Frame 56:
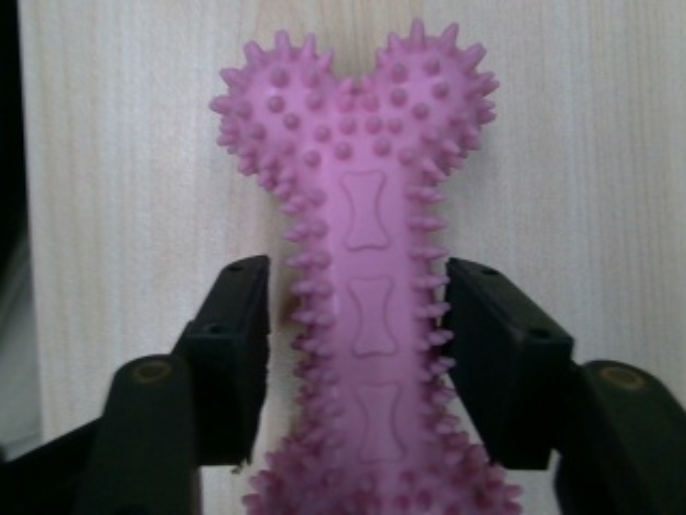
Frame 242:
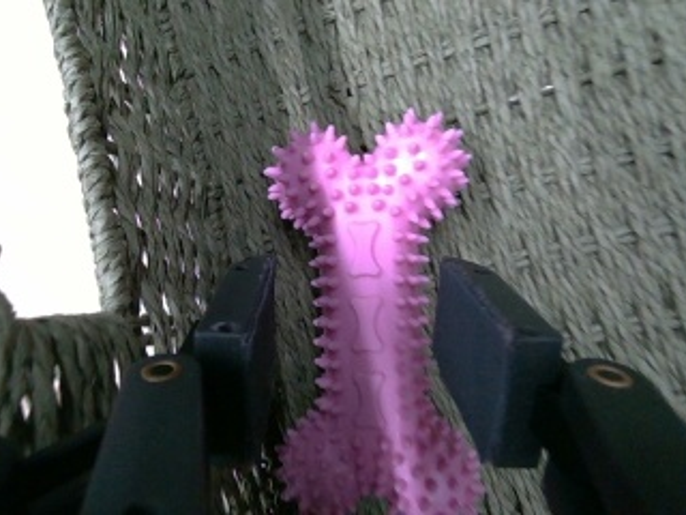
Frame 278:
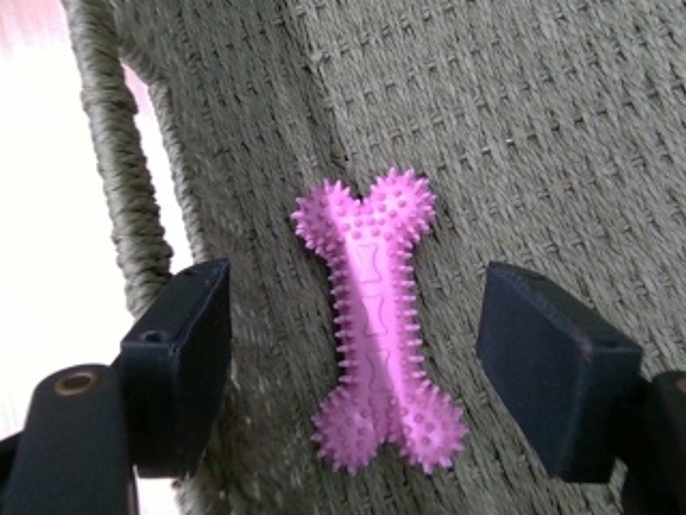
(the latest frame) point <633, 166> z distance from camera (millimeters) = 208
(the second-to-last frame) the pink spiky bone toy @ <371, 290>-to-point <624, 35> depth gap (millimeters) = 36
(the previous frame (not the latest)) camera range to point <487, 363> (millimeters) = 76
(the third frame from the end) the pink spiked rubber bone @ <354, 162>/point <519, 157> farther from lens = point <519, 157>
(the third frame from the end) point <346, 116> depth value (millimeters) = 83
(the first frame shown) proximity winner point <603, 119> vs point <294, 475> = point <294, 475>
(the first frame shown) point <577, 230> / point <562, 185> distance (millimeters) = 12
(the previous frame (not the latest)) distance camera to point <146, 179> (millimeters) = 117
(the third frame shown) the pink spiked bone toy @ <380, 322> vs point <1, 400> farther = point <1, 400>
